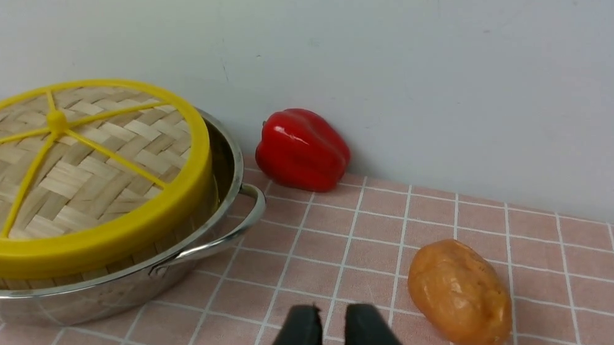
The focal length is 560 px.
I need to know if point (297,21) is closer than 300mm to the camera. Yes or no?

No.

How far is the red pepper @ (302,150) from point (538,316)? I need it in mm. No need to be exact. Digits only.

251

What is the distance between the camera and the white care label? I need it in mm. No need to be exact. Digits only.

Not found.

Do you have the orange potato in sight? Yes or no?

Yes.

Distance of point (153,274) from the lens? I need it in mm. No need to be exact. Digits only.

397

